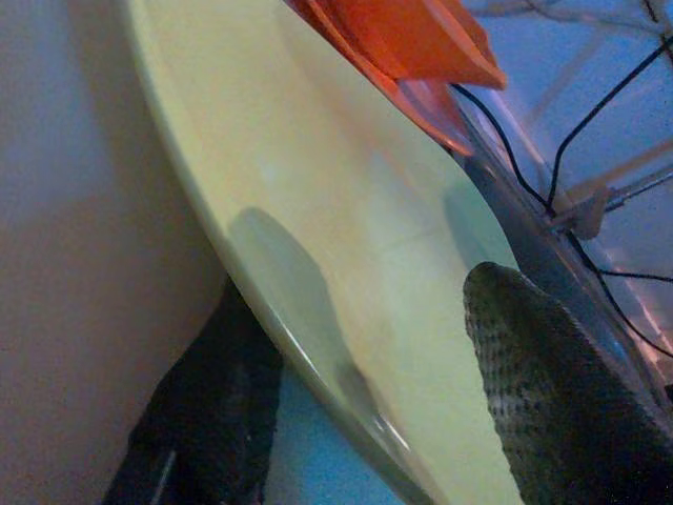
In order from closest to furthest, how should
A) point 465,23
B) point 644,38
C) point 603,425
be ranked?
point 603,425
point 465,23
point 644,38

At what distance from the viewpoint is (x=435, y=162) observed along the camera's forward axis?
250mm

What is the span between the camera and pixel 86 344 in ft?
0.255

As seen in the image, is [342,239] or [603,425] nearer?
[603,425]

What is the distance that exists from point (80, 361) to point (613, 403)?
0.286ft

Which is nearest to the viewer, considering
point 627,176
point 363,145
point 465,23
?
point 363,145

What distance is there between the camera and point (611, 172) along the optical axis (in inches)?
22.11

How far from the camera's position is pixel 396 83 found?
0.312 metres

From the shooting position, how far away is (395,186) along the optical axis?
0.204m

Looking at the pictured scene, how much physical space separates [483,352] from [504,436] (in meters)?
0.017

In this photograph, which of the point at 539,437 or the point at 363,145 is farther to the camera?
the point at 363,145

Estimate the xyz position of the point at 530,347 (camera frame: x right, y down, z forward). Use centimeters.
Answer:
(3.4, 1.6, 7.1)

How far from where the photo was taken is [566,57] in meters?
0.483

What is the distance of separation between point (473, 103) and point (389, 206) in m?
0.404

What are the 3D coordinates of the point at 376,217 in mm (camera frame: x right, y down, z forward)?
(18, -16, 172)

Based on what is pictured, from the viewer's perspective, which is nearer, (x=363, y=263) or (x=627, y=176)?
(x=363, y=263)

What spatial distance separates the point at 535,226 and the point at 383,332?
1.573ft

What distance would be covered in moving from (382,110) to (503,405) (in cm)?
18.2

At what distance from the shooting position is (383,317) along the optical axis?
129 mm

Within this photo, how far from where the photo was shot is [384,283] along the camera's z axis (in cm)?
14.5

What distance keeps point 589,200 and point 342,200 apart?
0.486 m

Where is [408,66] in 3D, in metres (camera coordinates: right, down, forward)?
(0.052, -0.131, 0.287)

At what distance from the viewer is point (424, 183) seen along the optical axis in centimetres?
23.1
